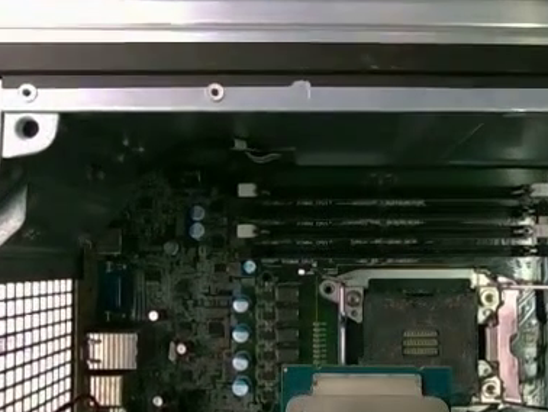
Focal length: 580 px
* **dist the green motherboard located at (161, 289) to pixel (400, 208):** 13 cm.
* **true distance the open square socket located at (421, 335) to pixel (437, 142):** 10 cm.
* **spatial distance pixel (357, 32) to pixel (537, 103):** 20 cm.
